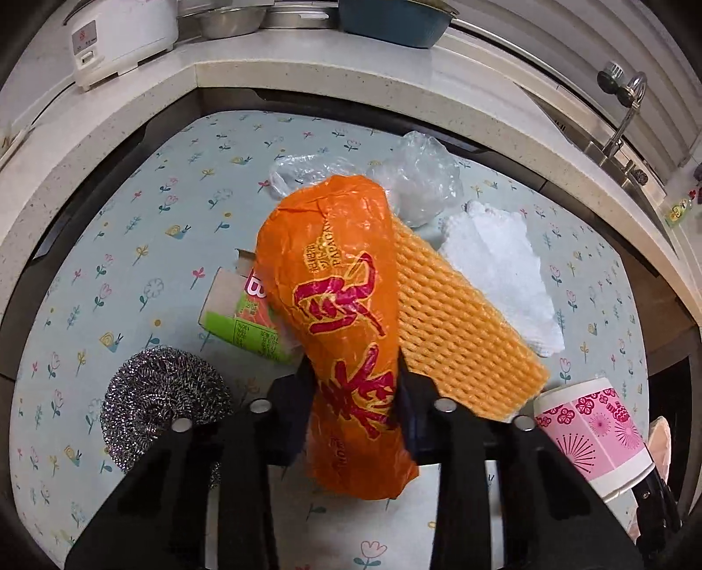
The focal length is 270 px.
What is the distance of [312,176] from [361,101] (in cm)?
13.6

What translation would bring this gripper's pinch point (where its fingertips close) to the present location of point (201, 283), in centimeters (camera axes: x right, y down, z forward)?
(-9.9, -3.6, 2.8)

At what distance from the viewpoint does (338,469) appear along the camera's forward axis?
0.092m

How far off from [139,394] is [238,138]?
267 mm

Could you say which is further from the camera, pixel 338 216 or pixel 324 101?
pixel 324 101

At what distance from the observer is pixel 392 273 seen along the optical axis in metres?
0.101

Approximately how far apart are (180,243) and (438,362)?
7.42 inches

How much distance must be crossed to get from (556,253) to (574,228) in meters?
0.098

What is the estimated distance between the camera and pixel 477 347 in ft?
0.370

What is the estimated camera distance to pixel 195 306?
0.150m

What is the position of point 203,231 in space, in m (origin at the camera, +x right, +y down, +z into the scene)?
(-0.112, -0.040, 0.179)

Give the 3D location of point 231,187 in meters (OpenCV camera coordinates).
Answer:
(-0.104, -0.084, 0.206)

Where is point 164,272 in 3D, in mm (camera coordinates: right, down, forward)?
(-132, -9, 158)

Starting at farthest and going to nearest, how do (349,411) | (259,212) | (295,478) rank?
(259,212) → (295,478) → (349,411)

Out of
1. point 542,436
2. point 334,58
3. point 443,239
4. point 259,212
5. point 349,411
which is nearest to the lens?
point 542,436

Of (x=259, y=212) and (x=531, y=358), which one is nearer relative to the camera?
(x=531, y=358)

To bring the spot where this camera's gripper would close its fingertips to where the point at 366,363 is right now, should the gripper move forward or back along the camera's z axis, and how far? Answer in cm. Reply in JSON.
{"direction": "back", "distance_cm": 4.1}

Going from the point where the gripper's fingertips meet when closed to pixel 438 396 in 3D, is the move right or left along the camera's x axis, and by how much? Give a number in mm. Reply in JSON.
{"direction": "right", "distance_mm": 30}

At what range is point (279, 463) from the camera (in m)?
0.064

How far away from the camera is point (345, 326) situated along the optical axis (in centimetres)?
9.0

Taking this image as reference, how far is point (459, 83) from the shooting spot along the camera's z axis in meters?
0.281

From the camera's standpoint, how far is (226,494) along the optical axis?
0.138ft

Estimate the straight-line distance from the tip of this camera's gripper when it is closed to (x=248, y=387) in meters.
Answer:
0.060

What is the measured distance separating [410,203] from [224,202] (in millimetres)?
146

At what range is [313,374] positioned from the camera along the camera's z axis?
0.318 feet

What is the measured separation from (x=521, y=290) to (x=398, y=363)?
15.5 cm

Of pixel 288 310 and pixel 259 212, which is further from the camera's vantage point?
pixel 259 212
